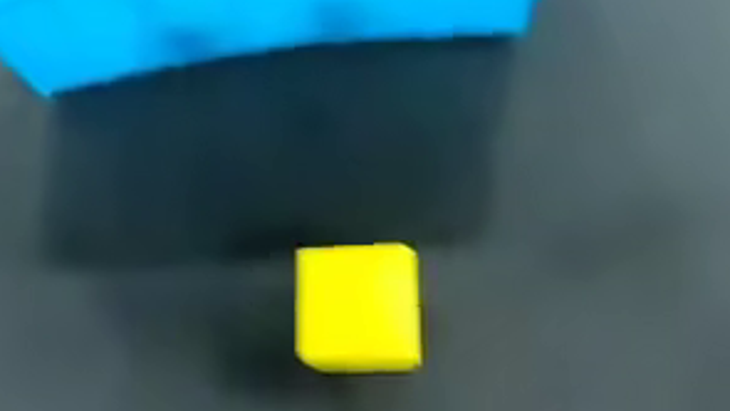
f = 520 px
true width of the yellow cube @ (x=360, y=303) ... 1.3 inches
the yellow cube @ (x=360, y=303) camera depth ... 5.3 inches
